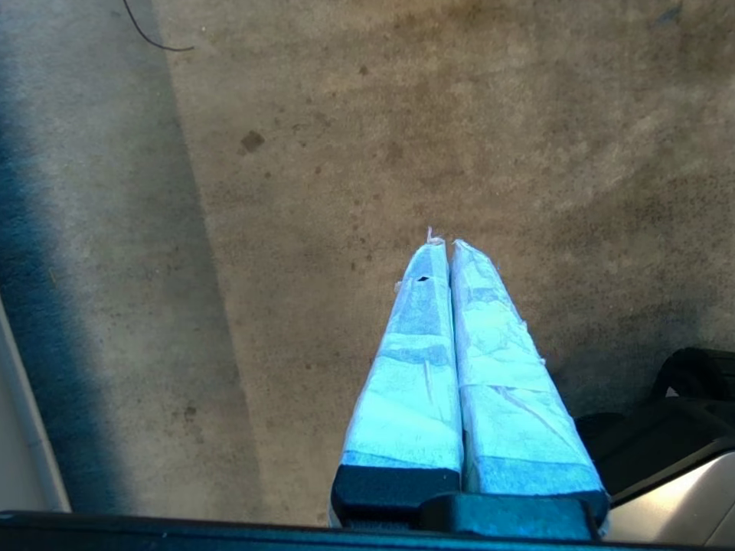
- depth order point (671, 193) vs point (210, 407) - farther: Point (210, 407).
- estimated depth of point (210, 271): 574 mm.
- d(point (671, 193), point (210, 407)): 583 mm.
- Euclidean distance point (336, 316) to point (572, 86): 353 mm.
